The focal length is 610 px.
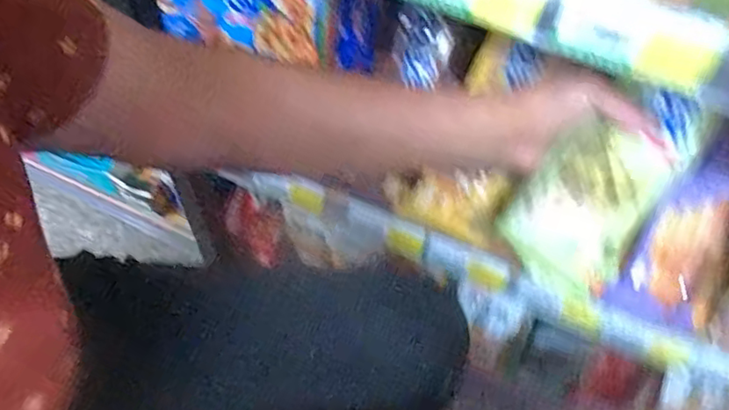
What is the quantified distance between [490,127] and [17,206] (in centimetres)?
28.8

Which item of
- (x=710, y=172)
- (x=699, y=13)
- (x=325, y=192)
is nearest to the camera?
(x=699, y=13)

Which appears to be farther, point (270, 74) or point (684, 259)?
point (684, 259)

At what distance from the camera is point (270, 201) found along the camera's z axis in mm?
780

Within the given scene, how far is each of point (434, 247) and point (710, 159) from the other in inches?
9.88

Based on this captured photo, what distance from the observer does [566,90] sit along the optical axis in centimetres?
40.6

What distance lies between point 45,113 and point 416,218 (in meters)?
0.363

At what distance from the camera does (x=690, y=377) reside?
540mm

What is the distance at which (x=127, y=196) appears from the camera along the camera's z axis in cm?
85.0

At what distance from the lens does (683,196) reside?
1.743ft

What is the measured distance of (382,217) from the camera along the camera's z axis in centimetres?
59.4

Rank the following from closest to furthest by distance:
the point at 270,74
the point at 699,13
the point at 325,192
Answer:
the point at 699,13
the point at 270,74
the point at 325,192

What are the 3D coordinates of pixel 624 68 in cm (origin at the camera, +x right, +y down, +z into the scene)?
(14.4, -7.6, 34.0)

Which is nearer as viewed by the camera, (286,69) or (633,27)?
(633,27)

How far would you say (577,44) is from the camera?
0.340 metres

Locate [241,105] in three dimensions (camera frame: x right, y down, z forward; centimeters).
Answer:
(-7.8, -6.3, 38.8)

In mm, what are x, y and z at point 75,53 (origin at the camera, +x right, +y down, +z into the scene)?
(-131, -69, 279)

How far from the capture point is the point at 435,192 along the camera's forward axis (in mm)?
547

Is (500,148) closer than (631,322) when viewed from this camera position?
Yes

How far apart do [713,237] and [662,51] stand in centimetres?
28.3

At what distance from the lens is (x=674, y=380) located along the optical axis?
0.545m

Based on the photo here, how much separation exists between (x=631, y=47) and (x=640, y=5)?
0.022m

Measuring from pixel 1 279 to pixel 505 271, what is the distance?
1.416 ft
